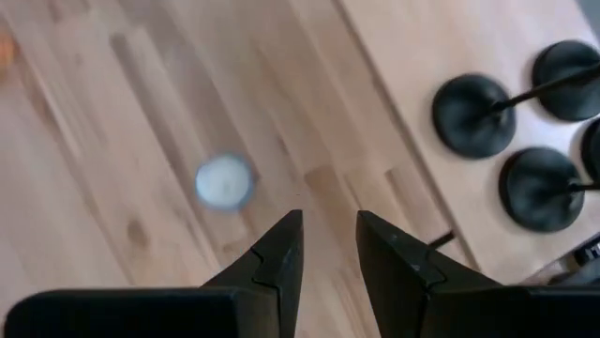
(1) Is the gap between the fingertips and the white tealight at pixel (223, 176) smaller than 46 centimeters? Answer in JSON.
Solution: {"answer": true}
